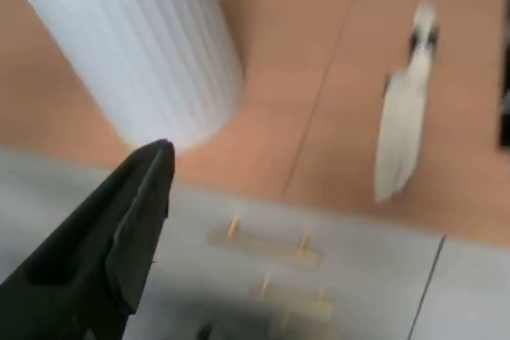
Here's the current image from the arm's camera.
Q: How far should the jaws open to grab the knife? (in centimetres) Answer in JSON.
A: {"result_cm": 4.1}
Q: What distance separates the holder from the camera? (in centimetres) Answer in JSON.
A: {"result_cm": 35.5}
